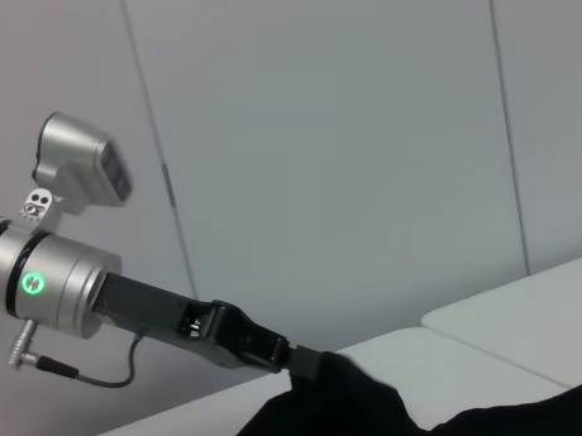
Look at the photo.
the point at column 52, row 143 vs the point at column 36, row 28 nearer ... The point at column 52, row 143.
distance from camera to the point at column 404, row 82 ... 855 millimetres.
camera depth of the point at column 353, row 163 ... 852 millimetres.
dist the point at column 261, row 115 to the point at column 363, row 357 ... 274 millimetres.
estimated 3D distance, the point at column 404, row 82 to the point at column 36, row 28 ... 382 millimetres.
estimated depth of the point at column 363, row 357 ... 781 millimetres.
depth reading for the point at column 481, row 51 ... 879 millimetres.
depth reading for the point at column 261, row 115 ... 810 millimetres.
